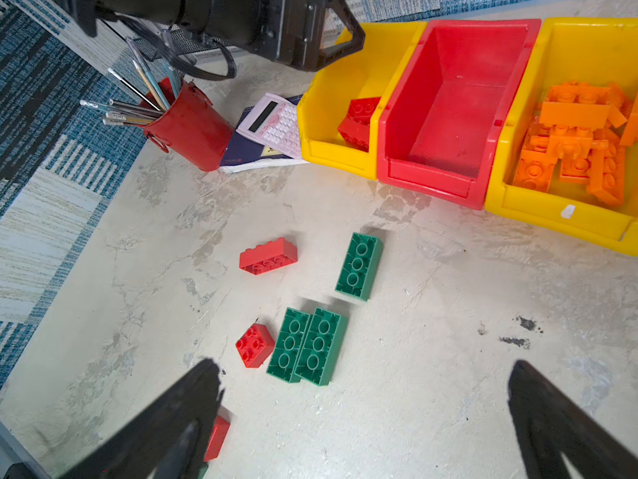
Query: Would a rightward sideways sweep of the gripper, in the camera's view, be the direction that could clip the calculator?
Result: No
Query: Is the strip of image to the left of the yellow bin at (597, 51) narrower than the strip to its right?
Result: No
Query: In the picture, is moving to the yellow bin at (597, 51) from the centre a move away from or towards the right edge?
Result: Towards
